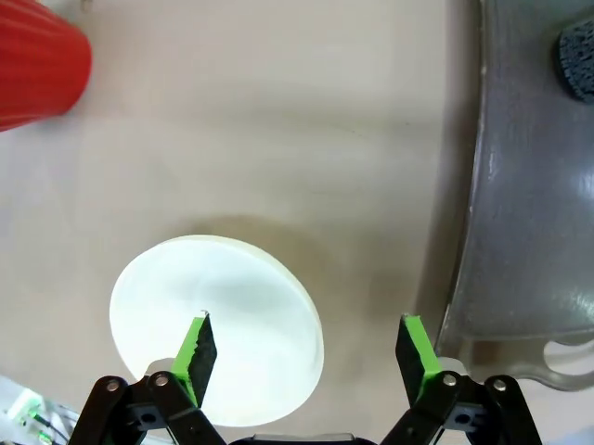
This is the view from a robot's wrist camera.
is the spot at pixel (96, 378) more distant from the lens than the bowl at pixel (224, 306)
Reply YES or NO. YES
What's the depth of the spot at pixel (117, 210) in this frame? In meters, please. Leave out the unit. 0.192
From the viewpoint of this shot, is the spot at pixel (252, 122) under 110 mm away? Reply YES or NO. NO
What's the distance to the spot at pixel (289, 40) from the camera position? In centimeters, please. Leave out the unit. 16.0
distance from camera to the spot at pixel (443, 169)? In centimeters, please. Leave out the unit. 17.3
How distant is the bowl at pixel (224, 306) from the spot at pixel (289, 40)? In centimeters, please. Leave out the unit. 14.1
